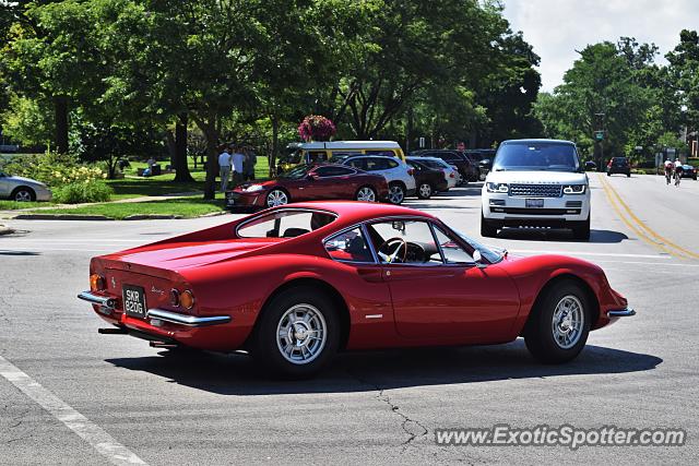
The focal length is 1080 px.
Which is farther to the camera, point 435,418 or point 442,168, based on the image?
point 442,168

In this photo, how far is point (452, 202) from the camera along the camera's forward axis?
38219mm

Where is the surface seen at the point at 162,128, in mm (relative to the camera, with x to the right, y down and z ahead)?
(-8184, -4581, 47281)

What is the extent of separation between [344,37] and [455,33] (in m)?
22.9

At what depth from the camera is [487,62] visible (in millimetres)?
62531

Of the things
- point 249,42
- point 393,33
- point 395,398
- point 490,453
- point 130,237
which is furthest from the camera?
point 393,33

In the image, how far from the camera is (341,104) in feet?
224

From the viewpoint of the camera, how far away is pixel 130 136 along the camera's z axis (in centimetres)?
5600

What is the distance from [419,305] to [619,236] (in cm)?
1585

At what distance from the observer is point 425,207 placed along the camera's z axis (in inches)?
1331

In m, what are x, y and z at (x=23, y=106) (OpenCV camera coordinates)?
(-22.37, -8.69, 74.25)

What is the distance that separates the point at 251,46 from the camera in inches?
1419

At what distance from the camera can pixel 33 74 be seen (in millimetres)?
45656

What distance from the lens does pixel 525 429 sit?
661cm

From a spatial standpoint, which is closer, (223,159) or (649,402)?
(649,402)

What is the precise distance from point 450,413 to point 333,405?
770mm

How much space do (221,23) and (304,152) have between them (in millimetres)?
6564

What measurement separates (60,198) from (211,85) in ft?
19.6

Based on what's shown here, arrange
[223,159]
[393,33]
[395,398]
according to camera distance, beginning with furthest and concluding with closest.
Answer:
1. [393,33]
2. [223,159]
3. [395,398]

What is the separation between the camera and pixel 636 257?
60.5 feet

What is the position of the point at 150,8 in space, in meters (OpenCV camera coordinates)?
(-6.59, -7.44, 35.78)

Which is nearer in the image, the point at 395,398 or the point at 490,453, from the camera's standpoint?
the point at 490,453

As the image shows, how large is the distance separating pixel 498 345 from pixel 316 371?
2.46 m
